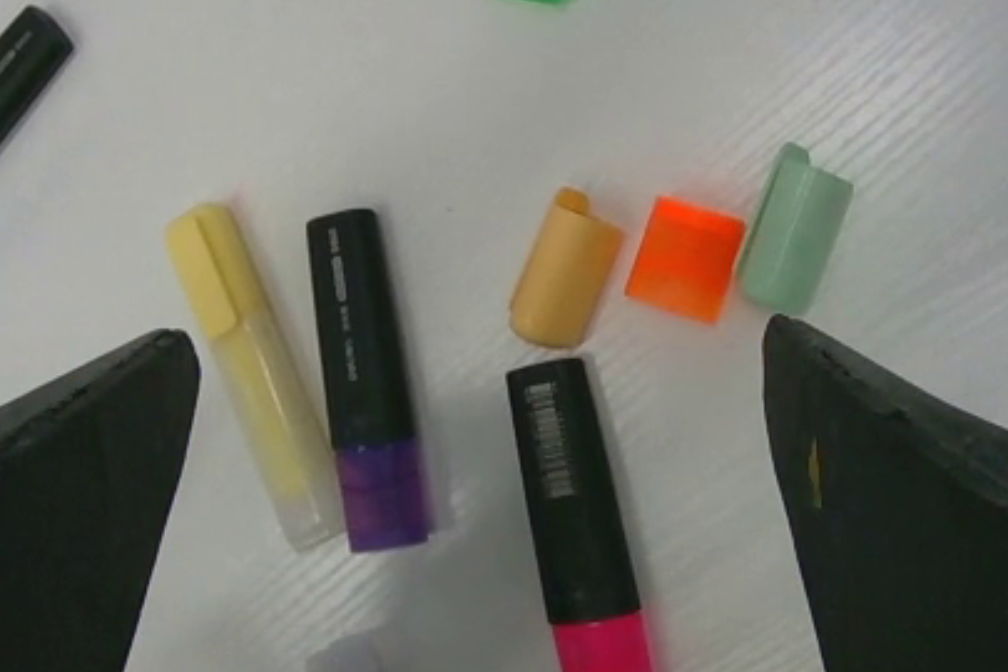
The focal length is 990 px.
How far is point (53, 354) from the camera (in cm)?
35.5
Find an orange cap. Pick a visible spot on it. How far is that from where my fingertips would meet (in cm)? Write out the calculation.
Where the fingertips would meet: at (475, 351), depth: about 14.9 cm
Orange cap: at (685, 260), depth: about 27.2 cm
Forward = object depth - fingertip depth = 27.2 - 14.9 = 12.3 cm
Right of the fingertips: about 5.4 cm
Down from the fingertips: about -0.9 cm
Straight-line distance = sqrt(forward^2 + right^2 + down^2) = sqrt(12.3^2 + 5.4^2 + (-0.9)^2) = 13.5 cm
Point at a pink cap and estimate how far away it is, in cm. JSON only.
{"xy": [608, 670], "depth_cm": 26.9}
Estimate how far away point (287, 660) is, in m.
0.318
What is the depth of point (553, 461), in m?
0.280
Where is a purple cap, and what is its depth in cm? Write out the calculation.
Pixel: (382, 479)
Edges: (376, 447), (390, 548)
Apparent size = sqrt((390 - 376)^2 + (548 - 447)^2) = 102 px
Actual size: about 3.0 cm
Distance = focal length * actual size / apparent size = 990 * 3.0 / 102 = 29.1 cm
